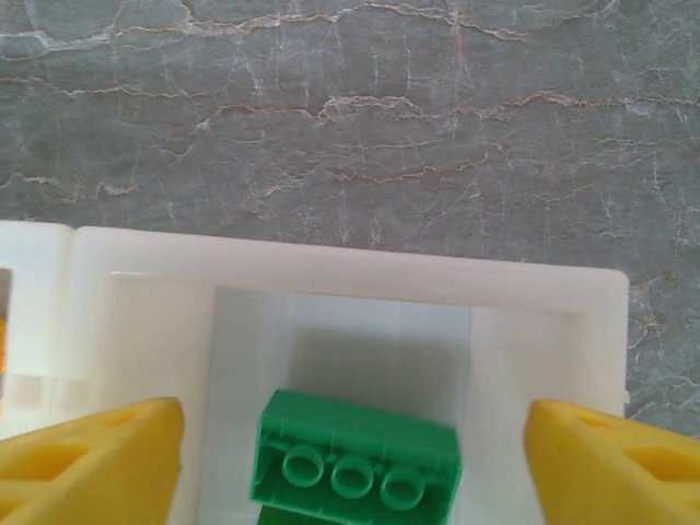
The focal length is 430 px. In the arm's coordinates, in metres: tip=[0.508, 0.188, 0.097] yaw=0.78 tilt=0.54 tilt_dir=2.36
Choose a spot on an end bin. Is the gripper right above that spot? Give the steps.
End bin: pixel (350, 280)
Going straight down, the gripper lands at: (356, 367)
Error right in the picture ≈ -0.002 m
Error up in the picture ≈ 0.030 m
Picture right, in the arm's axes = (cos(yaw), sin(yaw)) = (cos(0.78), sin(0.78)) = (0.711, 0.703)
Picture up, in the arm's axes = (-sin(yaw), cos(yaw)) = (-0.703, 0.711)
Move = error right × picture right + error up × picture up = -0.002 × (0.711, 0.703) + 0.030 × (-0.703, 0.711) = (-0.023, 0.020) m
New position = tip + move = (0.508, 0.188) + (-0.023, 0.020) = (0.485, 0.208) m
Distance to move = √((-0.023)² + 0.020²) = 0.030 m
Lined up (within 0.02 m)? 0.030 ≥ 0.02, so no
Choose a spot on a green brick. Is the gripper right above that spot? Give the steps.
Green brick: pixel (356, 468)
Going straight down, the gripper lands at: (356, 367)
Error right in the picture ≈ -0.001 m
Error up in the picture ≈ -0.025 m
Picture right, in the arm's axes = (cos(yaw), sin(yaw)) = (cos(0.78), sin(0.78)) = (0.711, 0.703)
Picture up, in the arm's axes = (-sin(yaw), cos(yaw)) = (-0.703, 0.711)
Move = error right × picture right + error up × picture up = -0.001 × (0.711, 0.703) + (-0.025) × (-0.703, 0.711) = (0.017, -0.018) m
New position = tip + move = (0.508, 0.188) + (0.017, -0.018) = (0.525, 0.170) m
Distance to move = √(0.017² + (-0.018)²) = 0.025 m
Lined up (within 0.02 m)? 0.025 ≥ 0.02, so no
